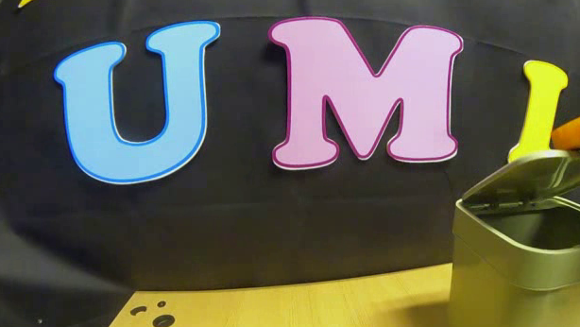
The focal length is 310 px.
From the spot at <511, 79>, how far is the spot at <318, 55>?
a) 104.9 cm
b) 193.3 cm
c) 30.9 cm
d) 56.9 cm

c

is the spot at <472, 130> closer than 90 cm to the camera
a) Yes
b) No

a

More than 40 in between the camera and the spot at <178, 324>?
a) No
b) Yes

a

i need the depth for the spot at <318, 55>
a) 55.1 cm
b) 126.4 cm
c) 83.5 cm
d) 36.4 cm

d

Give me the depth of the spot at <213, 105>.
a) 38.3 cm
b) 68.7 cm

a

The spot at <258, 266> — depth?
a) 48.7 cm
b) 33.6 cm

a

